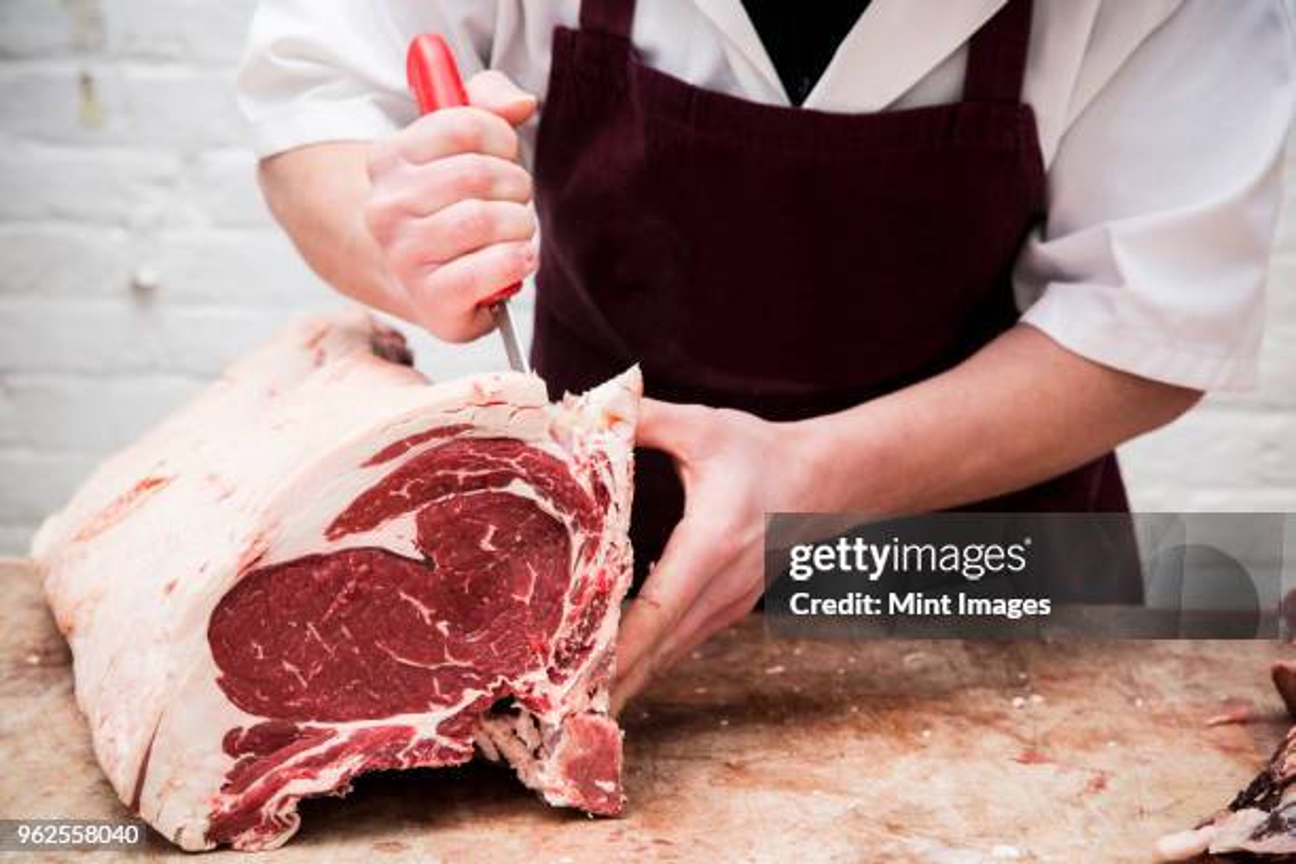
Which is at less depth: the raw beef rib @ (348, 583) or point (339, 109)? The raw beef rib @ (348, 583)
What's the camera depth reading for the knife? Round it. 1.3 m
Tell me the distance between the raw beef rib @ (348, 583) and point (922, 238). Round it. 0.4 m
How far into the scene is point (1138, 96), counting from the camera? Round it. 1.4 m
